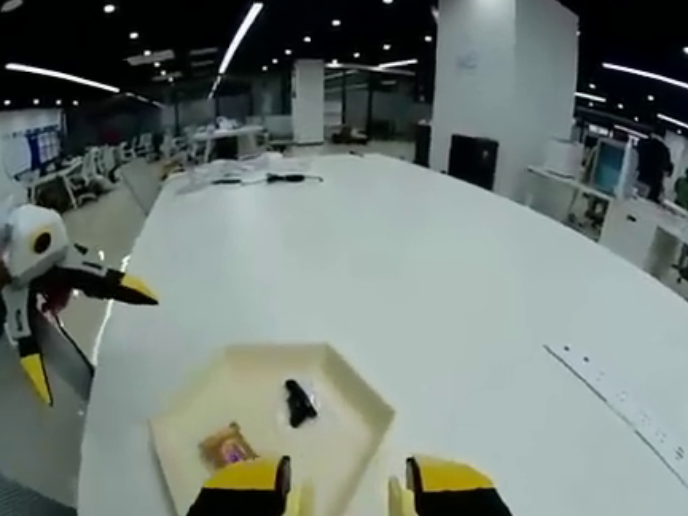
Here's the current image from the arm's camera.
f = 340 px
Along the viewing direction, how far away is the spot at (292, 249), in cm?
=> 65.0
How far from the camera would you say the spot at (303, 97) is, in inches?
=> 229.9
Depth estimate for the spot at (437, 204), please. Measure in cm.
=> 97.9
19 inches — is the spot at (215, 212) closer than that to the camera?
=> no
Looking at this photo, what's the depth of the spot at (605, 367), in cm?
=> 34.7
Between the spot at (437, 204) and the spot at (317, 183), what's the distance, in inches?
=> 16.9
